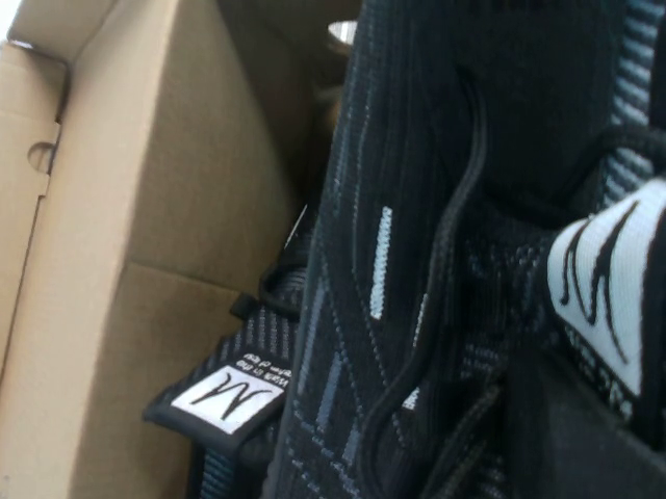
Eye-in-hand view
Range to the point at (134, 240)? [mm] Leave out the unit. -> 241
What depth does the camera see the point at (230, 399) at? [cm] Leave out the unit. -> 22.3
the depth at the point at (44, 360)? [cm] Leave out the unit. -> 30.1
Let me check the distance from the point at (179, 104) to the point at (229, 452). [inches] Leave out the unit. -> 5.4
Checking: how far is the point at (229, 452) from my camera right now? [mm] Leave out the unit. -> 211
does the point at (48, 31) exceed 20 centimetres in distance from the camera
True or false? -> true
